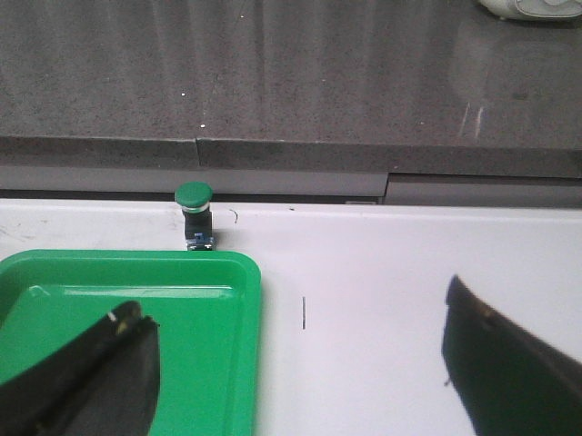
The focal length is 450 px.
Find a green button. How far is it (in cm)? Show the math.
Position in the image: (193, 194)
Edges: (175, 194), (212, 194)
Span in pixels = 212 − 175 = 37 px
Real span ≈ 3.7 cm
Depth = focal length × real span ÷ span in pixels = 450 × 3.7 ÷ 37 = 45.0 cm
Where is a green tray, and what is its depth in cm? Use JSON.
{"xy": [201, 295], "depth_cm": 45.0}
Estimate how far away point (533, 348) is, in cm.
8.4
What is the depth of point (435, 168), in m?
0.519
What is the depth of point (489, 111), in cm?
56.6
